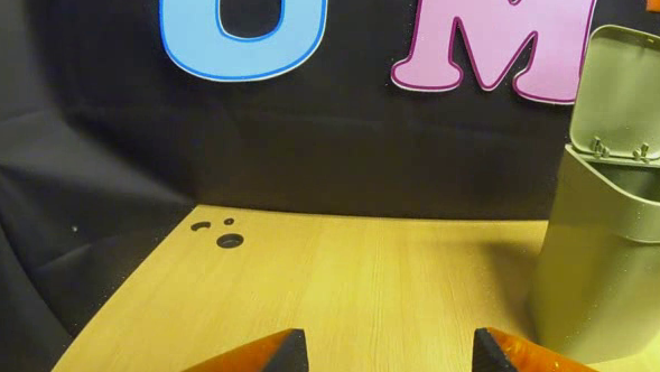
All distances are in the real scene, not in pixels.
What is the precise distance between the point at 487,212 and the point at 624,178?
29.8 centimetres

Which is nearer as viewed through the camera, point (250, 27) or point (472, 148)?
point (250, 27)

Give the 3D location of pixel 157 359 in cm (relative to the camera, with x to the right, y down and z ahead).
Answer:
(-23.7, 25.5, 38.2)

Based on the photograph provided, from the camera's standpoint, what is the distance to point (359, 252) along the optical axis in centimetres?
62.3

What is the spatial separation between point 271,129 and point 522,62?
17.29 inches

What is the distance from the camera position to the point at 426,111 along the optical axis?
55.4 centimetres

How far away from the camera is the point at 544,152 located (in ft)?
1.850

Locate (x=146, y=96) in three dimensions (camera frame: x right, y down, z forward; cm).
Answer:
(-34.3, -17.8, 58.0)

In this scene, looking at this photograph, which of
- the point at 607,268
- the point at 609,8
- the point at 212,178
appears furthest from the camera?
the point at 212,178

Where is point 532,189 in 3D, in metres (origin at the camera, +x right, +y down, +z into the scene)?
(0.391, 0.011, 0.616)

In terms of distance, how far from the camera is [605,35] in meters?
0.313

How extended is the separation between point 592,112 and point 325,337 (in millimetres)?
493

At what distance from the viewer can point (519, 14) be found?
0.430 m

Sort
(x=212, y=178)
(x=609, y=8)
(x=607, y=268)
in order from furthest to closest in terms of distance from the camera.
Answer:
(x=212, y=178), (x=609, y=8), (x=607, y=268)

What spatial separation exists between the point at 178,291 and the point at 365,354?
1.012ft

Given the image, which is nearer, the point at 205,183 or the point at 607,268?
the point at 607,268

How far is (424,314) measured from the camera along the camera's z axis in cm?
46.9

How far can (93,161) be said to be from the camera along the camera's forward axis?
2.176 ft

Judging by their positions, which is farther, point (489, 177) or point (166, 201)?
point (166, 201)

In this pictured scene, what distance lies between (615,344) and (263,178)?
2.165 feet

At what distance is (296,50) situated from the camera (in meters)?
0.504

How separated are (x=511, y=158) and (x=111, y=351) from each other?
0.739 meters

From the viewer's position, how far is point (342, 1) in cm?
46.0
